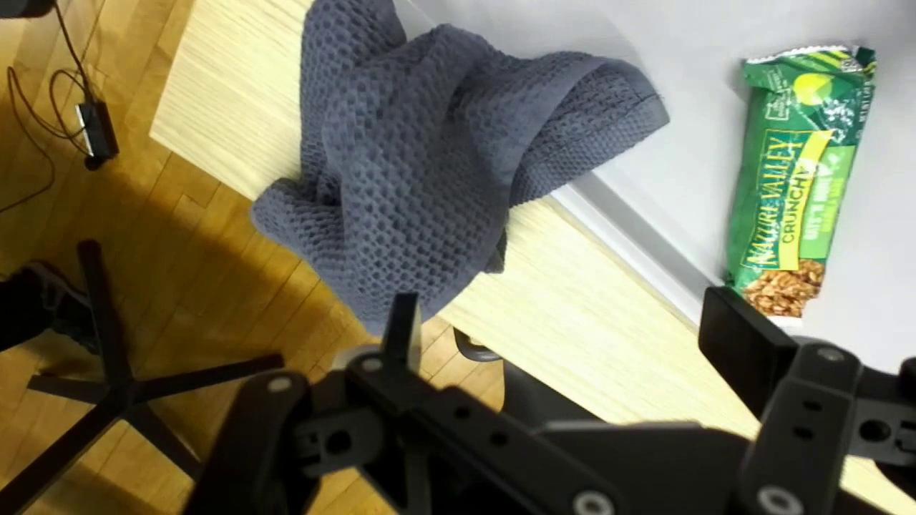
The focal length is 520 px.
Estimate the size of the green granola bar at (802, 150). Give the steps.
True size ≈ 12.5 cm
Edges: (788, 315), (811, 47)
Size in the image = √((811 - 788)² + (315 - 47)²) = 269 px
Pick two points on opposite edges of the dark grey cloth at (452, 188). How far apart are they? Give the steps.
True size ≈ 11.8 cm
Edges: (421, 302), (493, 47)
Size in the image = √((493 - 421)² + (302 - 47)²) = 265 px
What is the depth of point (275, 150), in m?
0.286
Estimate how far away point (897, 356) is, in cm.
28.5
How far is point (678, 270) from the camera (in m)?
0.272
